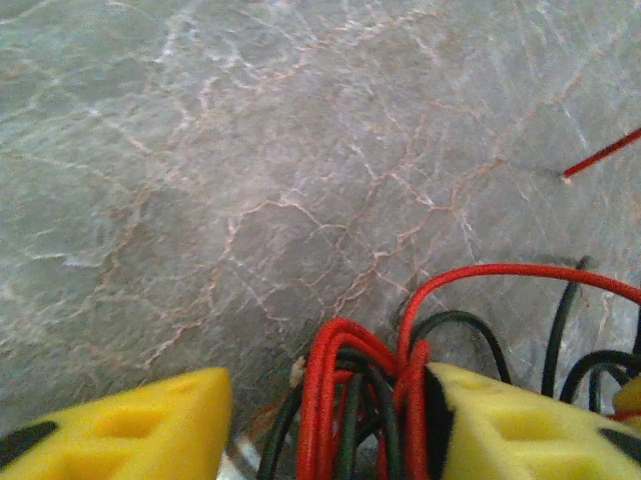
- Estimate depth: the surface at (615, 55).
- 6.8 inches
- Estimate depth: the surface at (466, 213).
- 5.2 inches
- Estimate depth: the surface at (403, 439).
- 3.2 inches
- Estimate depth: the surface at (345, 410).
- 3.3 inches
- Estimate depth: the surface at (530, 267).
- 5.3 inches
